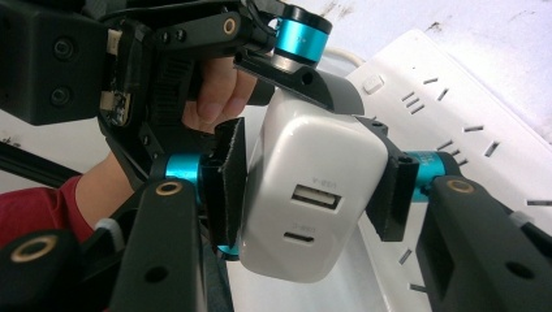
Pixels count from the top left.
### what depth is point <318, 209> at
Roughly is fine. Spell it out.
seventy-nine millimetres

### what depth is point <324, 204> at
Roughly is fine. Spell it out.
seventy-eight millimetres

### what depth is point <237, 16> at
Roughly is fine. Spell it out.
ninety-two millimetres

### what depth is point <415, 298> at
Roughly is fine. Spell it out.
one hundred fifteen millimetres

### what depth is point <513, 157> at
Roughly is fine. Spell it out.
one hundred sixteen millimetres

### what depth is point <497, 69> at
Roughly is fine. Spell it out.
one hundred sixty-nine millimetres

### What is the distance between the camera and point <430, 148>? Roughly is fine. Spell it out.
one hundred forty-three millimetres

